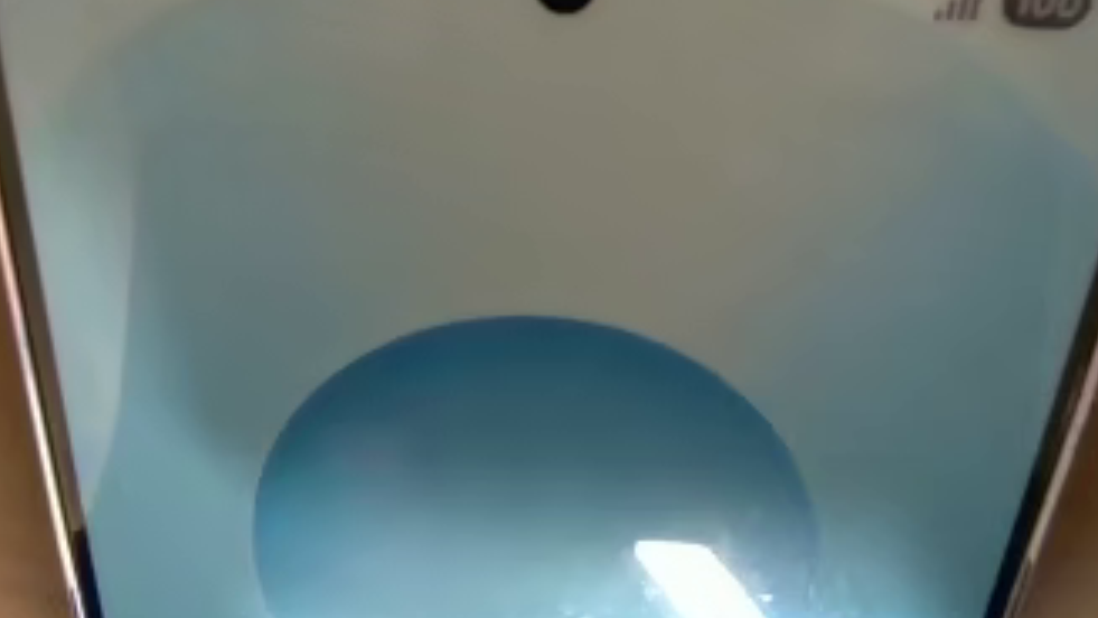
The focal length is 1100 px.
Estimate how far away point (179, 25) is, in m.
0.06
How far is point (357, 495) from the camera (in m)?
0.08
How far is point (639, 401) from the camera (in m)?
0.07
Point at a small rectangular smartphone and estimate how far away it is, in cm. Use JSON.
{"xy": [575, 189], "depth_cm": 6.7}
